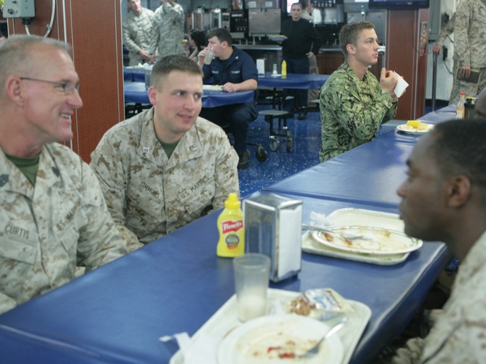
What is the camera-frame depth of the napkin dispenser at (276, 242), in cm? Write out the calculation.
Edges: (273, 193), (273, 282)
Physical size parallel to the image plane ≈ 25.5 cm
Size in the image = 282 − 193 = 89 px
Focal length ≈ 610 px
Distance = focal length × physical size / size in the image = 610 × 25.5 / 89 = 174.8 cm
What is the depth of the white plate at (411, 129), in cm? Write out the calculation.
Edges: (395, 130), (432, 128)
Physical size parallel to the image plane ≈ 26.3 cm
Size in the image = √((432 − 395)² + (130 − 128)²) = 37 px
Distance = focal length × physical size / size in the image = 610 × 26.3 / 37 = 433.6 cm
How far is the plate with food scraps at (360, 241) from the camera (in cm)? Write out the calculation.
Edges: (311, 234), (422, 243)
Physical size parallel to the image plane ≈ 37.8 cm
Size in the image = √((422 − 311)² + (243 − 234)²) = 111 px
Distance = focal length × physical size / size in the image = 610 × 37.8 / 111 = 207.7 cm
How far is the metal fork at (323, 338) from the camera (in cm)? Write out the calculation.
Edges: (298, 358), (347, 319)
Physical size parallel to the image plane ≈ 13.9 cm
Size in the image = √((347 − 298)² + (358 − 319)²) = 63 px
Distance = focal length × physical size / size in the image = 610 × 13.9 / 63 = 134.6 cm
